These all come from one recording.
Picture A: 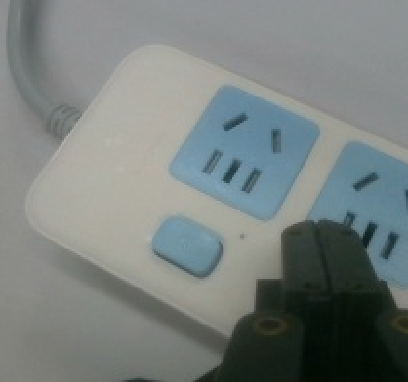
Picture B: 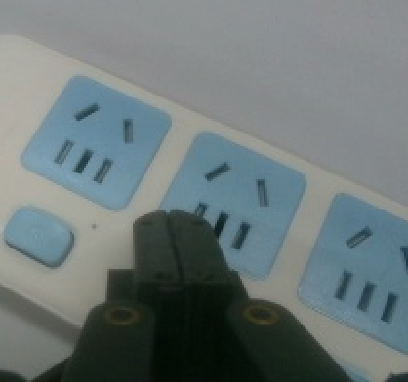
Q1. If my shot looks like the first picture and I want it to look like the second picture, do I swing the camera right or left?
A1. right

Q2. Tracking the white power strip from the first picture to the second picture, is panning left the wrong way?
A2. no

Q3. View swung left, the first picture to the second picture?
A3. no

